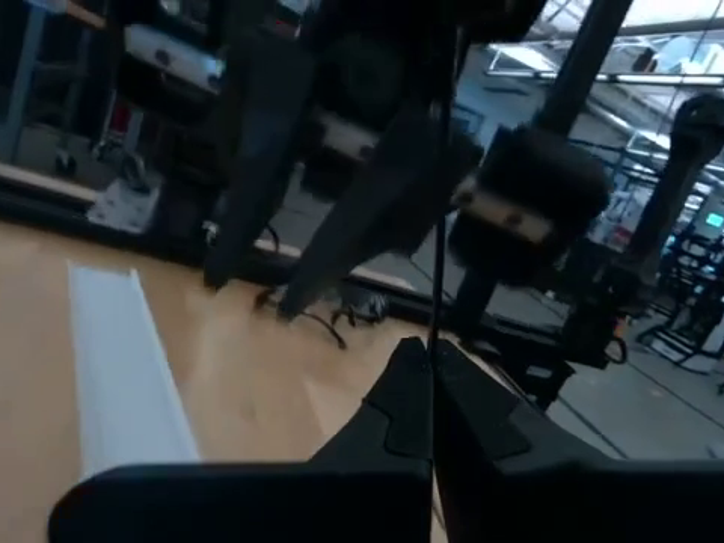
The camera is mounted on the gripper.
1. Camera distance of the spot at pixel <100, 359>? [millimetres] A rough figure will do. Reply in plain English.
The distance from the camera to the spot at pixel <100, 359> is 313 mm.
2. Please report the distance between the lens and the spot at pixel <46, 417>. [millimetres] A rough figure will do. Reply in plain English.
The estimated depth of the spot at pixel <46, 417> from the camera is 254 mm.
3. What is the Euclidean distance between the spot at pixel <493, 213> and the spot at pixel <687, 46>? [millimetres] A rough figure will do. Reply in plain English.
distance from the spot at pixel <493, 213> to the spot at pixel <687, 46> is roughly 4485 mm
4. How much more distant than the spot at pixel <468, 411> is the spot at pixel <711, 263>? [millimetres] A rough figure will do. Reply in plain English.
The camera's distance to the spot at pixel <711, 263> is greater than its distance to the spot at pixel <468, 411> by 3382 mm.
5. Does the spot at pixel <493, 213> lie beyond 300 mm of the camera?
no
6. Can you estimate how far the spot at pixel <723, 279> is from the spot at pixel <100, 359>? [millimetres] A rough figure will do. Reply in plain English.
The Euclidean distance from the spot at pixel <100, 359> to the spot at pixel <723, 279> measures 4224 mm.
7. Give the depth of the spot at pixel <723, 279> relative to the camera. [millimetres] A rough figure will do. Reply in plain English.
From where the picture was taken, the spot at pixel <723, 279> is about 3442 mm away.
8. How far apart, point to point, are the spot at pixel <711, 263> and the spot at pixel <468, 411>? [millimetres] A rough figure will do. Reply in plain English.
The 3D distance between the spot at pixel <711, 263> and the spot at pixel <468, 411> comes to 4249 mm.
